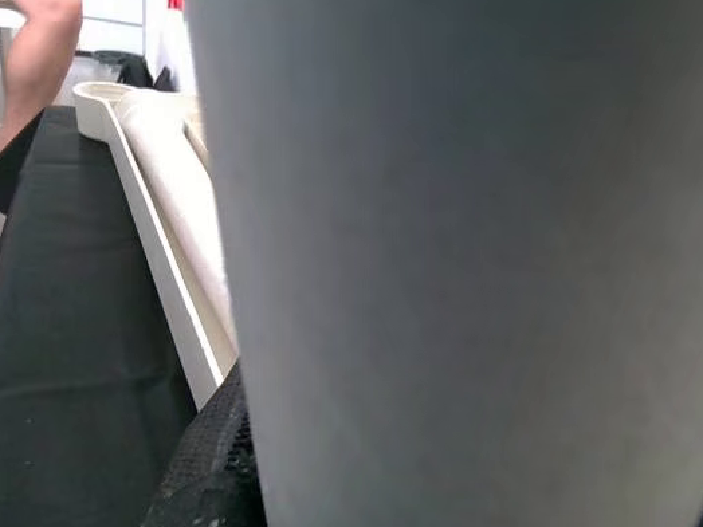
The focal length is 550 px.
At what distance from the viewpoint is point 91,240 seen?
1.187 feet

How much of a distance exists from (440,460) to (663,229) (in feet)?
0.100

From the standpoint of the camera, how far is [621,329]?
0.157ft

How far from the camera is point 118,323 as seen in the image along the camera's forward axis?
0.296 meters

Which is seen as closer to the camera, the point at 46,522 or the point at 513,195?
the point at 513,195

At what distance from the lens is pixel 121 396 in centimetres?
25.5

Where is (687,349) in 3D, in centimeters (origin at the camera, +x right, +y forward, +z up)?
(3.2, 5.0, -0.8)

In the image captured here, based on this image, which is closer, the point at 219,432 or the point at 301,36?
the point at 301,36

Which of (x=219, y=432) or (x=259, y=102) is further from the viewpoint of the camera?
(x=219, y=432)

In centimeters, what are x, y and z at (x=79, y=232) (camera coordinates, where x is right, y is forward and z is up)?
(-18.0, 36.9, 2.1)

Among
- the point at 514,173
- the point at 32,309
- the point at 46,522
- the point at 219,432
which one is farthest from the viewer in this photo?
the point at 32,309

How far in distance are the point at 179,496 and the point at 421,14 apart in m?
0.057

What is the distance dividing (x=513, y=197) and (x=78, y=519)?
22.0cm

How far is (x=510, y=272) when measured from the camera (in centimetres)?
4.6

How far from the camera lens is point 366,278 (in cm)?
5.0

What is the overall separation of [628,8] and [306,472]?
0.054m

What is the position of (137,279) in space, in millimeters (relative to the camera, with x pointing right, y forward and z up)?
(-127, 330, -9)

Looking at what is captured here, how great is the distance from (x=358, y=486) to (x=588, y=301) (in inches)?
1.24

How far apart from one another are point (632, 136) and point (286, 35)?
0.029 meters

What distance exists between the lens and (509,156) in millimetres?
43

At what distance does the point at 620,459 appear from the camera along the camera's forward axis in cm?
5.5

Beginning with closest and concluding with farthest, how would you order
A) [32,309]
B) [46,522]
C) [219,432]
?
[219,432], [46,522], [32,309]

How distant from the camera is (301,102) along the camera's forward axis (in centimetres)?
4.7
